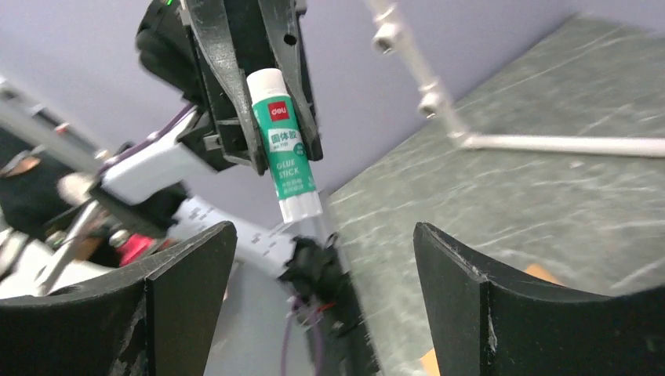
For the fingertips to be even with the green glue stick near (270, 98), the arm must advance 5.4 cm.
With respect to the fingers, the green glue stick near (270, 98) is located on the left.
